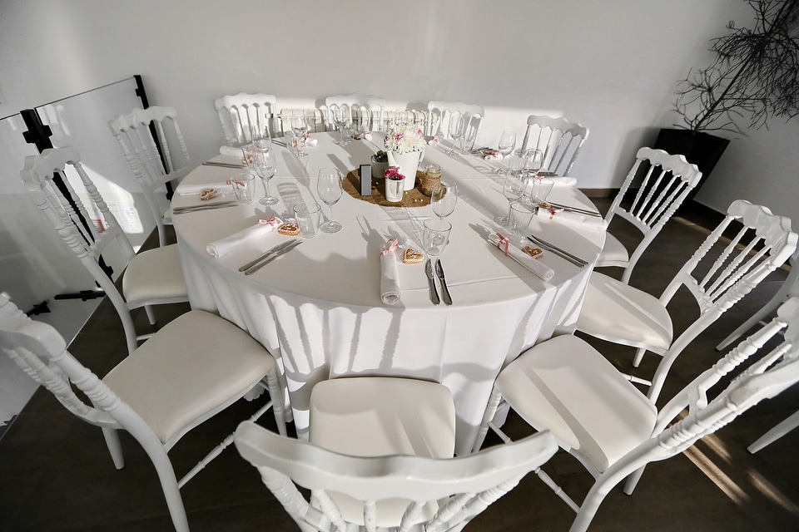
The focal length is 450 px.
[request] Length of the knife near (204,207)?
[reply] 21 centimeters
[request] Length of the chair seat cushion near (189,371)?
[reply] 40 centimeters
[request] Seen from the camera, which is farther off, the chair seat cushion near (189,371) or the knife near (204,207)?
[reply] The knife
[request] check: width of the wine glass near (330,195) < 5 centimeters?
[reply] No
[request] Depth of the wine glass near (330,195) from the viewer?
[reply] 136 centimeters
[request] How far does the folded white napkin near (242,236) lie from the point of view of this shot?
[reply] 127 centimeters
